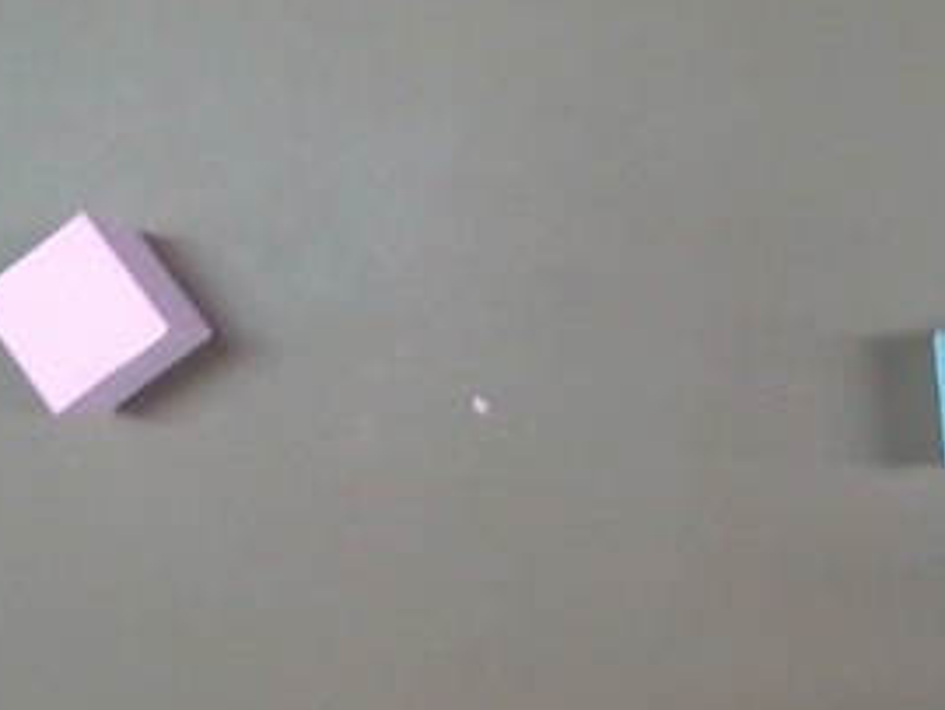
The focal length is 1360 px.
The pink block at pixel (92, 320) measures 0.074 m across.
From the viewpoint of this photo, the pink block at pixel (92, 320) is 0.567 m away.
